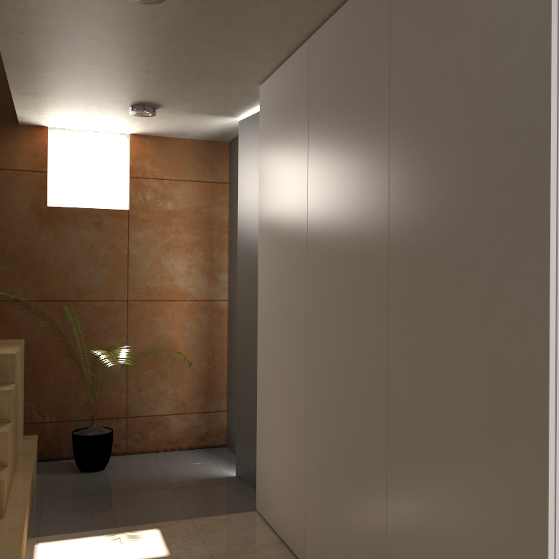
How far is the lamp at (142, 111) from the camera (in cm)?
433.0
